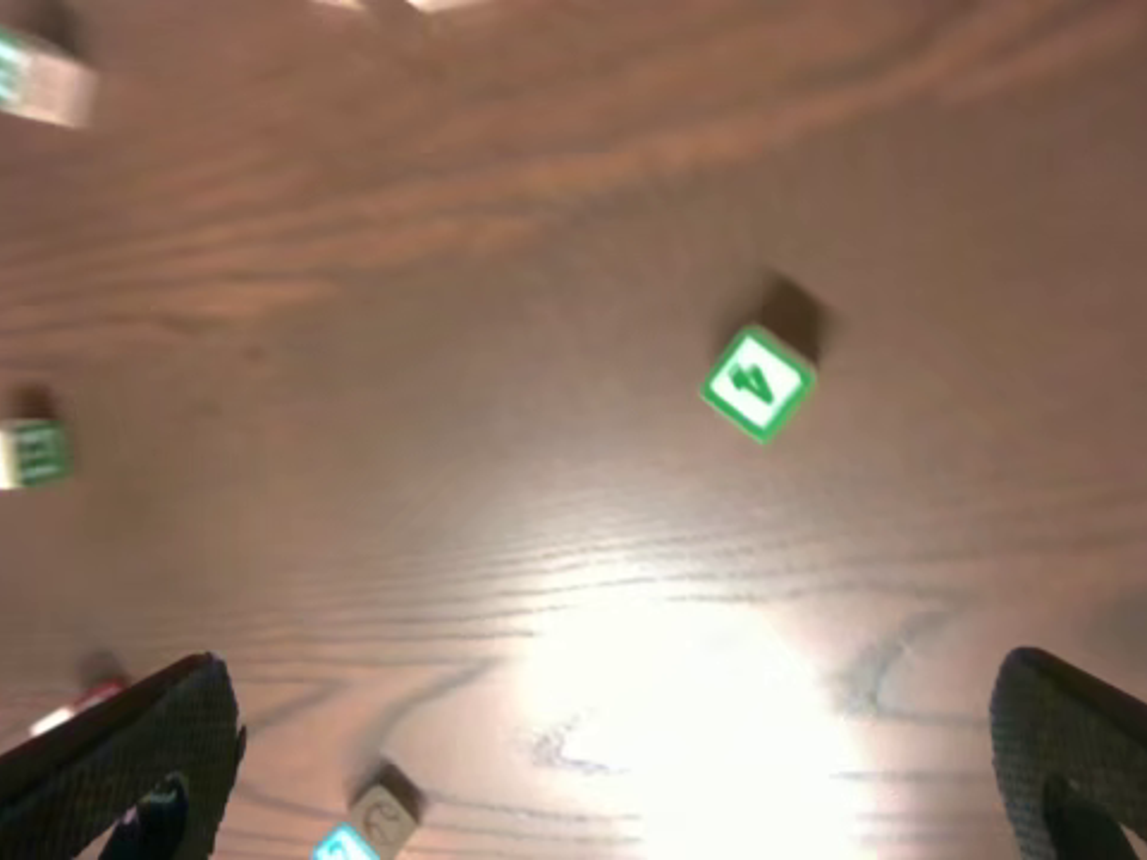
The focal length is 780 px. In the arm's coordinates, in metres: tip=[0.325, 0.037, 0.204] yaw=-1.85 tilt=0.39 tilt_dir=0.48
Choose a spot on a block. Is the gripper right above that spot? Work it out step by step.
Block: pixel (13, 455)
Spot straight below the gripper: (755, 438)
Error right in the image ≈ -0.350 m
Error up in the image ≈ -0.023 m
Image right, in the arm's axes = (cos(yaw), sin(yaw)) = (cos(-1.85), sin(-1.85)) = (-0.276, -0.961)
Image up, in the arm's axes = (-sin(yaw), cos(yaw)) = (0.961, -0.276)
Move = error right · image right + error up · image up = -0.350 · (-0.276, -0.961) + (-0.023) · (0.961, -0.276) = (0.074, 0.343) m
New position = tip + move = (0.325, 0.037) + (0.074, 0.343) = (0.399, 0.380) m
Length of the move = √(0.074² + 0.343²) = 0.351 m
Lined up (within 0.02 m)? 0.351 ≥ 0.02, so no
